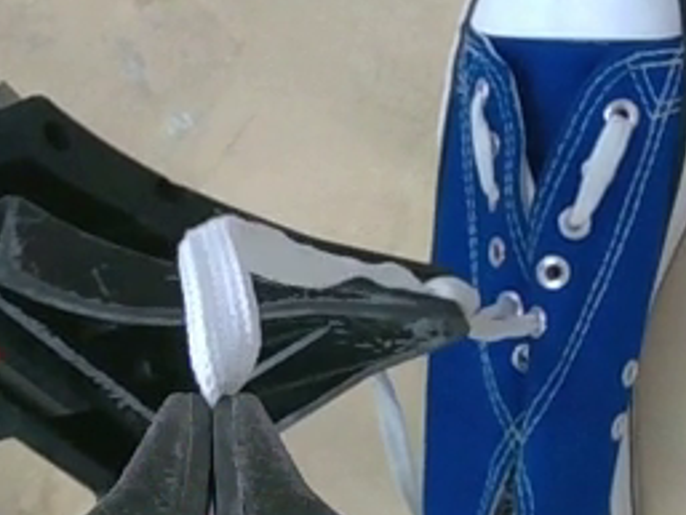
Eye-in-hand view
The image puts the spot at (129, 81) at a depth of 524 mm.
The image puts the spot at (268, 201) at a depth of 481 mm.
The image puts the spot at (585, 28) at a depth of 351 mm.
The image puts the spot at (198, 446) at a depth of 118 mm.
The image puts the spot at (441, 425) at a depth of 395 mm.
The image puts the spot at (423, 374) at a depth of 441 mm.
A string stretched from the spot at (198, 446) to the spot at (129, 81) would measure 426 mm.
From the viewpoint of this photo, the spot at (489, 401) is 375 mm away.
